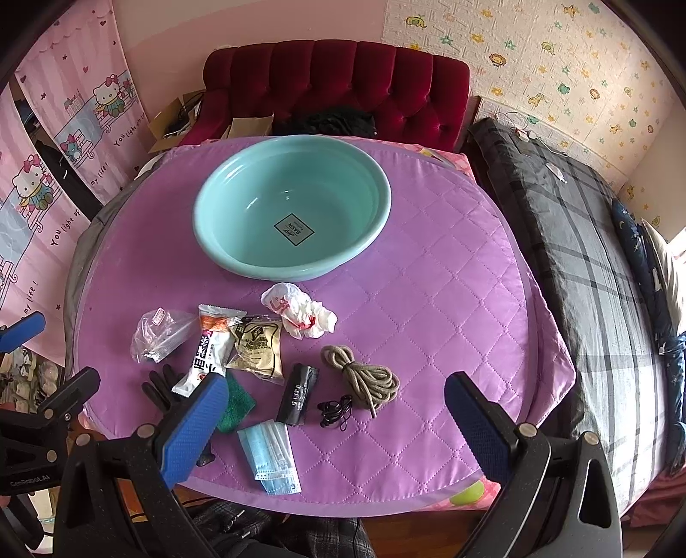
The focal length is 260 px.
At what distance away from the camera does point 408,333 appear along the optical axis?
0.339 meters

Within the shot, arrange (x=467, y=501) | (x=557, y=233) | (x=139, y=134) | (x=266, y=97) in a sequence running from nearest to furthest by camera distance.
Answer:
(x=467, y=501), (x=557, y=233), (x=266, y=97), (x=139, y=134)

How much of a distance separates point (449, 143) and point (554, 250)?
72.2 cm

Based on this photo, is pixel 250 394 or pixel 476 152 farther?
pixel 476 152

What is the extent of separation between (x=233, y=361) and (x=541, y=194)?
1.201 meters

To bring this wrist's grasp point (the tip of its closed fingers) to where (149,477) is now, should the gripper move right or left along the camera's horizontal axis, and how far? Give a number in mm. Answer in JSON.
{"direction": "left", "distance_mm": 54}

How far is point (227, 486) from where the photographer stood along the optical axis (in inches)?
10.03

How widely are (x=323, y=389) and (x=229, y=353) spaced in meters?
0.131

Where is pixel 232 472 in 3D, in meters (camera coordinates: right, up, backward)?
(-0.136, -0.224, -0.264)

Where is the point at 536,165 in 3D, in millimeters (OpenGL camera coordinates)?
(923, 615, -856)

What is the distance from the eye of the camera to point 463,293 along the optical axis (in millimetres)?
360

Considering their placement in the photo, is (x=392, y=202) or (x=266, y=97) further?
(x=266, y=97)

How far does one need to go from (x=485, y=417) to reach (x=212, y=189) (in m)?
0.406

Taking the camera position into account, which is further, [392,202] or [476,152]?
[476,152]

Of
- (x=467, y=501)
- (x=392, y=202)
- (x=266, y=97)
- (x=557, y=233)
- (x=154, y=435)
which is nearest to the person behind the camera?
(x=154, y=435)

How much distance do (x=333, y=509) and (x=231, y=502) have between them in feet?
0.440

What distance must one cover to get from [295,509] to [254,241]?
390 mm

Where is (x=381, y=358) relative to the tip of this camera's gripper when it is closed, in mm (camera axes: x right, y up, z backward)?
(54, -40, -197)

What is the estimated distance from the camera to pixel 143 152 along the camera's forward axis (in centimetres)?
109.9

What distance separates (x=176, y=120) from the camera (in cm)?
97.4

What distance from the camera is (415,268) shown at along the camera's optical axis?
0.379 meters

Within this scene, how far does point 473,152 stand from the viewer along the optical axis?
112.8cm

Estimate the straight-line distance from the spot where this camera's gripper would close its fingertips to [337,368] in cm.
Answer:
18.0

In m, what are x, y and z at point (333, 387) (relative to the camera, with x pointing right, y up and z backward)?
(-0.006, -0.111, -0.313)

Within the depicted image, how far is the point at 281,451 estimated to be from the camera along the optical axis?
25.1cm

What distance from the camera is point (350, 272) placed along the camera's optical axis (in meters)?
0.380

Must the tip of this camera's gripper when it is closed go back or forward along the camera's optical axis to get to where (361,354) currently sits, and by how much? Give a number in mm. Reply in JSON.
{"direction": "forward", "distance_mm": 200}
